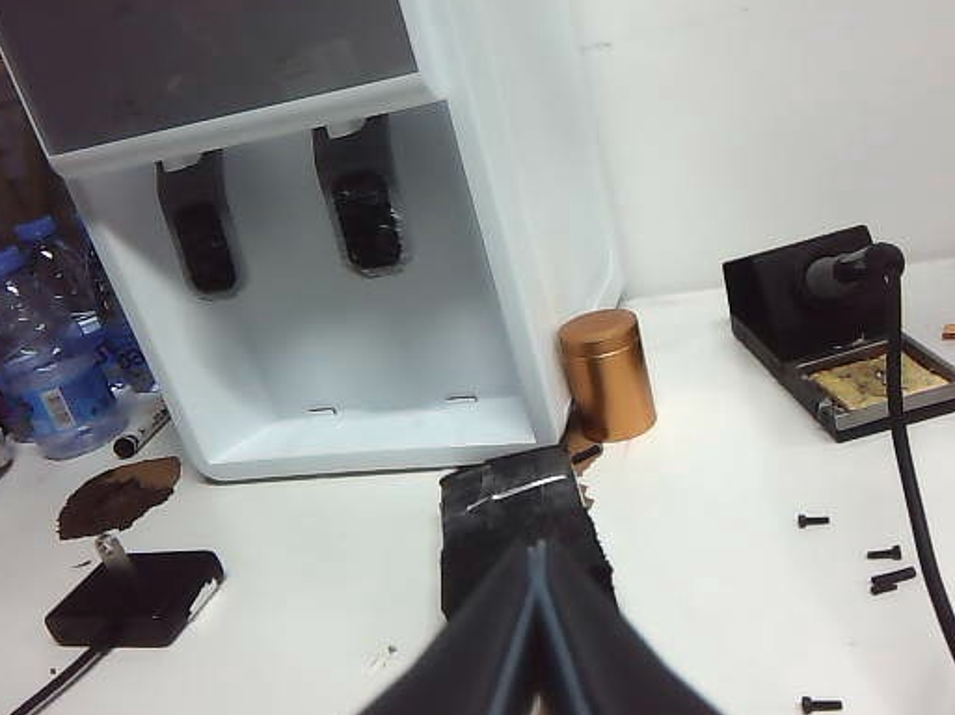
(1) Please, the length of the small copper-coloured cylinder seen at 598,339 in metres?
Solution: 0.074 m.
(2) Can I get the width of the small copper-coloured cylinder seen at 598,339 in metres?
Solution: 0.043 m.
